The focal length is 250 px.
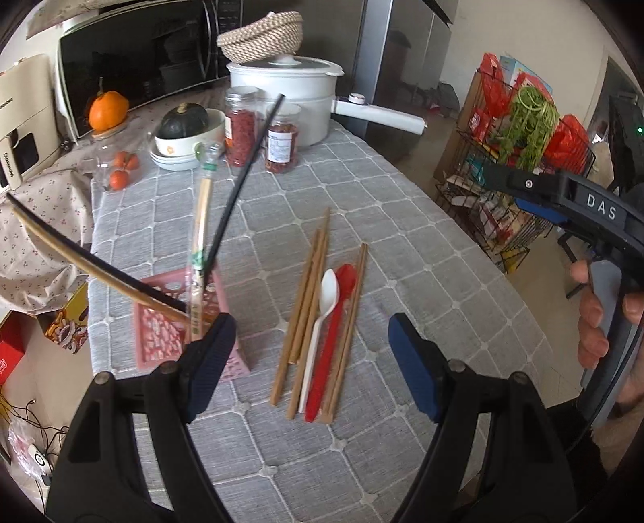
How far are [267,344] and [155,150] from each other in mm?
407

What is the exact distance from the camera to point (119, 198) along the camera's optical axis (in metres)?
0.347

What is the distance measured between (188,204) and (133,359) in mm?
246

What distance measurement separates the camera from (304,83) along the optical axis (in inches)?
14.11

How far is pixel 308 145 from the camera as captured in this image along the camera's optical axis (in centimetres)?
47.7

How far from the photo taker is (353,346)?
247mm

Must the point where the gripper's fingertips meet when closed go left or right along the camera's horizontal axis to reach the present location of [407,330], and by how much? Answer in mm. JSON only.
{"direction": "right", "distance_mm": 42}

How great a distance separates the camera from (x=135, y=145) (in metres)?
0.377

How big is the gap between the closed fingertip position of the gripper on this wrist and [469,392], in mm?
90

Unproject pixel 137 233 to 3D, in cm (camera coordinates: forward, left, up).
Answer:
(30.7, 26.1, 2.9)

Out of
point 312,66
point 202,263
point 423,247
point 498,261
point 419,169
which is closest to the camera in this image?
point 202,263

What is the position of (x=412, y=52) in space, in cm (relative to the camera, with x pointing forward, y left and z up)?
(55.0, -32.7, 64.3)

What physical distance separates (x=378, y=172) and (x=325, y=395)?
0.405 meters

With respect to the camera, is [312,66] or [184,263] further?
[312,66]

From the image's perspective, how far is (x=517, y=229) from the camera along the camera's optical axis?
16.61 inches

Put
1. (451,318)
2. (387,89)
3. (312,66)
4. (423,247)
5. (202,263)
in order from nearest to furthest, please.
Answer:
(202,263) → (451,318) → (423,247) → (312,66) → (387,89)

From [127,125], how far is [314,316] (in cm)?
46.1

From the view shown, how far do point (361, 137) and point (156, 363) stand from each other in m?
0.686

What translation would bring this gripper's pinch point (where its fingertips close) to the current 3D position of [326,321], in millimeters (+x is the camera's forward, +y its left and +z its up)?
(129, -17, -39)

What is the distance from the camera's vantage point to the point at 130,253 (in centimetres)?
28.4

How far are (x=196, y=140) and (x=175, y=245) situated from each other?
19.2 centimetres

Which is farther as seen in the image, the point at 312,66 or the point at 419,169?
the point at 419,169

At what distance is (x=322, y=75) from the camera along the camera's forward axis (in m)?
0.358

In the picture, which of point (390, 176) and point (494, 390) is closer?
point (494, 390)

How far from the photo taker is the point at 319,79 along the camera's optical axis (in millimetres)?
362

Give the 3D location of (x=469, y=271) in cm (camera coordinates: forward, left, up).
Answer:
(32.1, -24.1, -2.8)

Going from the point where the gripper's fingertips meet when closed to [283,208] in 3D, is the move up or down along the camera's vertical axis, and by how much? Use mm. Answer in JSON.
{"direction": "up", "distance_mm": 101}
